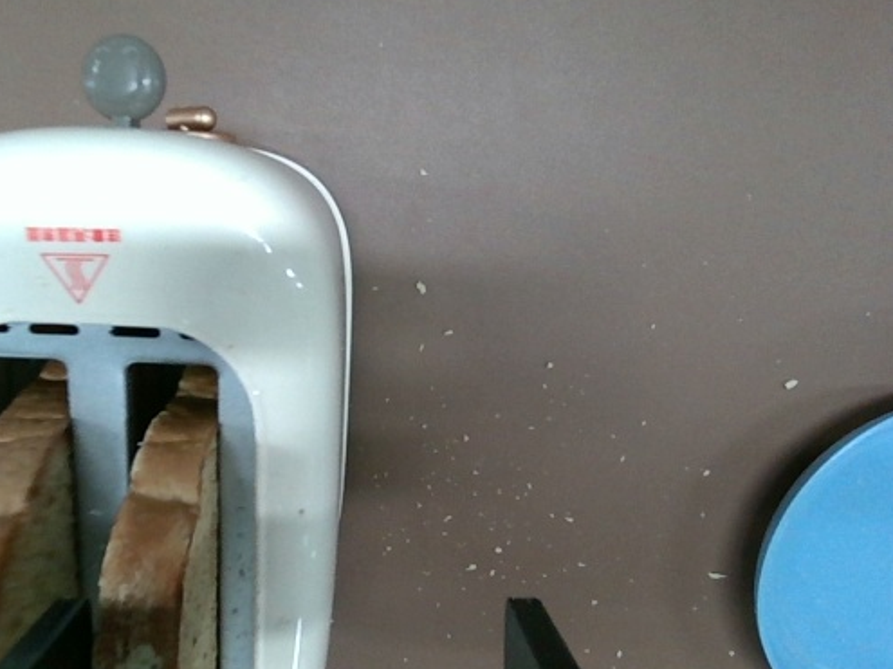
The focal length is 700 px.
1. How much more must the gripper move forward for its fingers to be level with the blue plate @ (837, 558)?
About 20 centimeters.
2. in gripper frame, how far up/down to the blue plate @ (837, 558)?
7 centimeters down.
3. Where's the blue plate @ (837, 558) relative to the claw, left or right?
Right.
